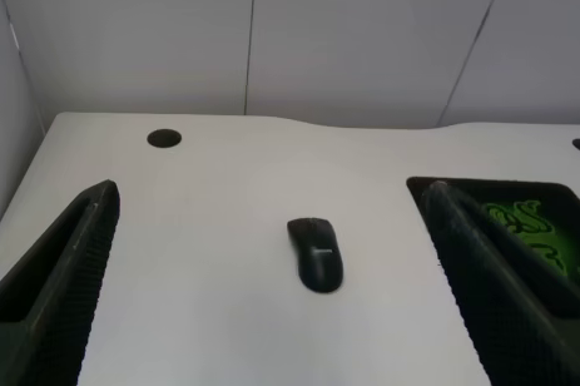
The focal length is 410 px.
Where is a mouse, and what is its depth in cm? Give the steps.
Position in the image: (312, 233)
Opposite edges: (308, 218), (326, 293)
Size in pixels = sqrt((326 - 308)^2 + (293 - 218)^2) = 77 px
Real size: about 10.0 cm
Depth = focal length * real size / size in pixels = 410 * 10.0 / 77 = 53.2 cm
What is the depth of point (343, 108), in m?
0.81
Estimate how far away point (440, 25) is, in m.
0.71
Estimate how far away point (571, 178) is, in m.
0.68
